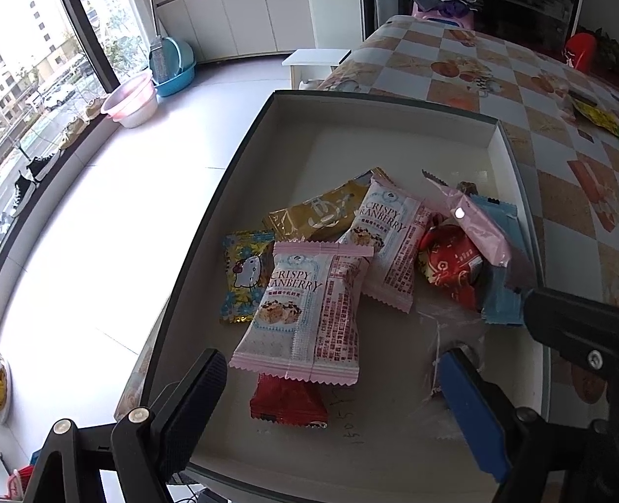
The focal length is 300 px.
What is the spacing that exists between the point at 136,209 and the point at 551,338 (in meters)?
1.346

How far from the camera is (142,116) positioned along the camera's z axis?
1.493 meters

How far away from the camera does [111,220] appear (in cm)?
112.1

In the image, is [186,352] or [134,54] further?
[134,54]

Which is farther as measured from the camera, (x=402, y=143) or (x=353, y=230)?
(x=402, y=143)

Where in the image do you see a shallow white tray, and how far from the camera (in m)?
(501, 144), 0.203 m

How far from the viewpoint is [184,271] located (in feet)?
0.536

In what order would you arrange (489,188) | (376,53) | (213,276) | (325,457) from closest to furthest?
(325,457)
(213,276)
(489,188)
(376,53)

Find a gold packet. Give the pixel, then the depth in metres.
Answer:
[319, 215], 0.189 metres

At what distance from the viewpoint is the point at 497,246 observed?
0.397 feet

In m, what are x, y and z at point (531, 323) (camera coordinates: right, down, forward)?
(0.073, 0.023, 0.077)

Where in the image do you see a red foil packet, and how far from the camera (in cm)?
(452, 264), 15.0 cm

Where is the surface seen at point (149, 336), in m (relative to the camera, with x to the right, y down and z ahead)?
(-0.116, 0.059, 0.190)

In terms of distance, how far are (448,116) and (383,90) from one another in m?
0.107

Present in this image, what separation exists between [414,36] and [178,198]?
99.5 centimetres

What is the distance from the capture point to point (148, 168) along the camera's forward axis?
1257 mm

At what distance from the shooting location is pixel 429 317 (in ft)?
0.503

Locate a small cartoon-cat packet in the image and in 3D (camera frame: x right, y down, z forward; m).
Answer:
[246, 276], at (-0.038, 0.015, 0.178)

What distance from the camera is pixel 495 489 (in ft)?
0.339

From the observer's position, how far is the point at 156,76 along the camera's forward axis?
5.161 feet

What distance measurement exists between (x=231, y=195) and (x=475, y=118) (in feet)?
0.703
